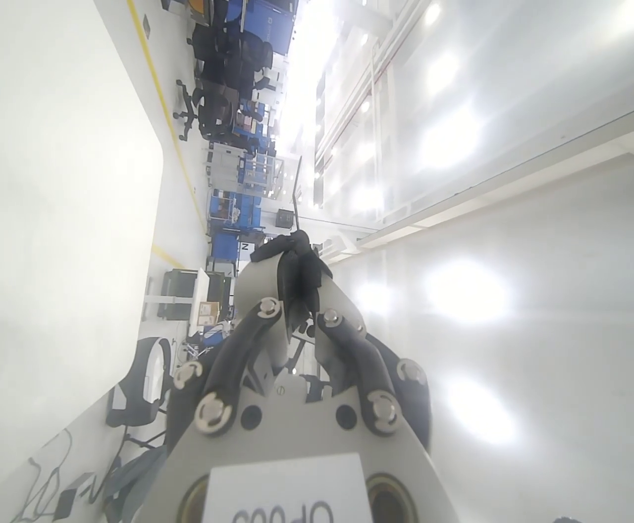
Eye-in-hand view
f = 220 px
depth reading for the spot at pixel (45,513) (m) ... 1.0
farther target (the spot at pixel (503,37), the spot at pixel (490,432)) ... spot at pixel (503,37)
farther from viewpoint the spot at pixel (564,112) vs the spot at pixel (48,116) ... spot at pixel (564,112)
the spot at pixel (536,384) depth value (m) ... 1.8
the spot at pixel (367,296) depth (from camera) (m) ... 4.6
